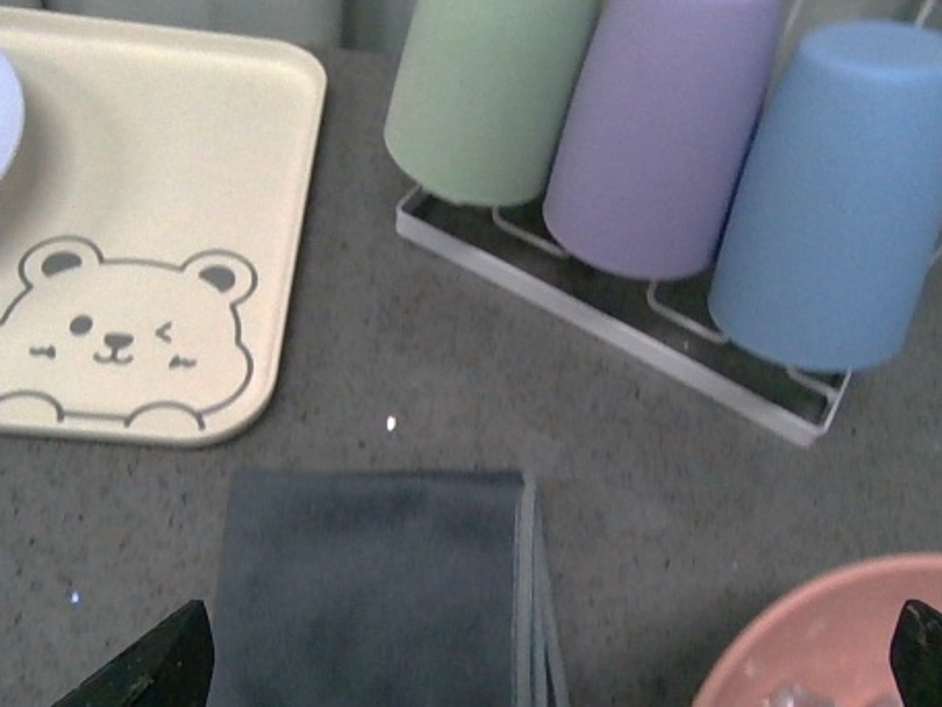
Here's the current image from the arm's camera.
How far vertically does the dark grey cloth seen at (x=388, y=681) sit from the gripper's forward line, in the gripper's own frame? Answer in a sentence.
From the hand camera's perspective, the dark grey cloth is offset from the gripper centerline by 0.145 m down.
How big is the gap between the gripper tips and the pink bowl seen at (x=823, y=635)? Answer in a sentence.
The Euclidean distance from the gripper fingertips to the pink bowl is 0.189 m.
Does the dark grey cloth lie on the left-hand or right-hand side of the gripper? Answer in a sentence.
Relative to the end effector, the dark grey cloth falls on the left.
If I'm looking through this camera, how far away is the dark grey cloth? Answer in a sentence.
In this image, the depth of the dark grey cloth is roughly 0.284 m.
